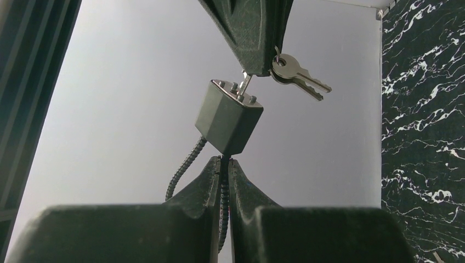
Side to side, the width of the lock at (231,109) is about three centimetres.
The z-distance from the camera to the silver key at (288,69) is twelve centimetres.
